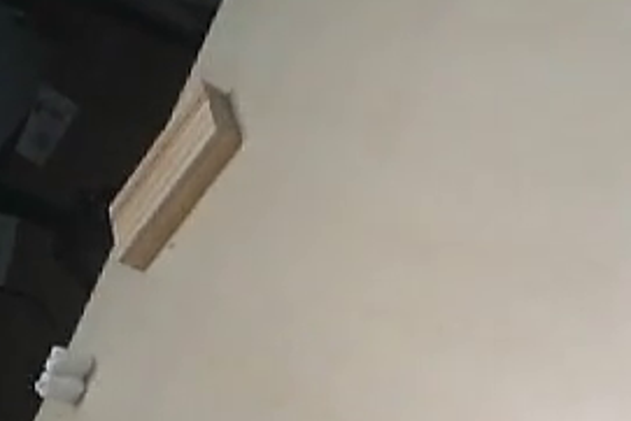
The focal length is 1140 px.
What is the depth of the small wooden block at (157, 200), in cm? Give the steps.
True size ~ 11.6 cm
Opposite edges: (120, 257), (227, 97)
Size in the image = sqrt((227 - 120)**2 + (257 - 97)**2) = 192 px
Distance = focal length * true size / size in the image = 1140 * 11.6 / 192 = 68.9 cm
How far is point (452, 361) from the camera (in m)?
0.45
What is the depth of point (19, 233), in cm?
161.6
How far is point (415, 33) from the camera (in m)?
0.55
